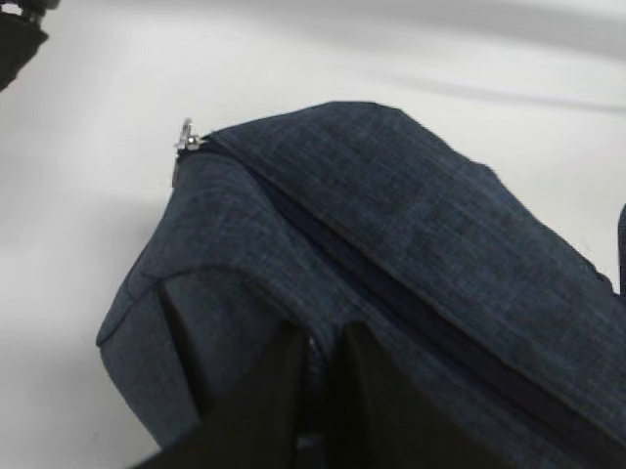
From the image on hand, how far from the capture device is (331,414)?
0.10 m

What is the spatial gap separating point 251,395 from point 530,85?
31.0 cm

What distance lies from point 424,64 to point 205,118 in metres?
0.15

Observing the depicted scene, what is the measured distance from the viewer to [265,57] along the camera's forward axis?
0.31m

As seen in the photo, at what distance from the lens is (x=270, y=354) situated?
3.84 inches

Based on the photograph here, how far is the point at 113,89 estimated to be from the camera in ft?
0.98

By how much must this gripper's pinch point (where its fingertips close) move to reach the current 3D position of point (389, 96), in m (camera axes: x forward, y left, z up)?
(0.194, -0.047, 0.115)

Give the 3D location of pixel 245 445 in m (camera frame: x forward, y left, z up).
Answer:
(0.067, 0.009, -0.031)

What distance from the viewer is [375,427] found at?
0.246 ft

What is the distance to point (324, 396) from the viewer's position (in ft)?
0.34

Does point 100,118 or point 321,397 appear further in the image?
point 100,118

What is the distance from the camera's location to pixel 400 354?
0.13 meters

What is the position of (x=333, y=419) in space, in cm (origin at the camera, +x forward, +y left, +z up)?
(10.4, -0.4, -4.3)

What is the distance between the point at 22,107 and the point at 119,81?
2.31 inches

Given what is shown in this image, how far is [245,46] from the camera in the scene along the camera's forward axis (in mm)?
312

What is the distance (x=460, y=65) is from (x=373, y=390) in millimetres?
286

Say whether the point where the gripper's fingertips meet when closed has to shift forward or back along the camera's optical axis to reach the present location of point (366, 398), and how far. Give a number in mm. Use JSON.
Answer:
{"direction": "back", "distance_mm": 36}

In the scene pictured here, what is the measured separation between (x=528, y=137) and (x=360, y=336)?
253 mm

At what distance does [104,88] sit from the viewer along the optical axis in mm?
300

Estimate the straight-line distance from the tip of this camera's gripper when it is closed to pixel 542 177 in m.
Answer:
0.24

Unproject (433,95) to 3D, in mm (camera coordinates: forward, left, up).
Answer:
(315, -79, 80)

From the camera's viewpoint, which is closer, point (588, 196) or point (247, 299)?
point (247, 299)

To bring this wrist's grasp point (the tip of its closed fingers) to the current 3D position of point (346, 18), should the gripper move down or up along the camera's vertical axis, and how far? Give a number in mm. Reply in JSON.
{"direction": "up", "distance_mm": 169}

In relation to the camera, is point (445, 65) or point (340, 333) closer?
point (340, 333)

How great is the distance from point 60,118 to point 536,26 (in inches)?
12.55
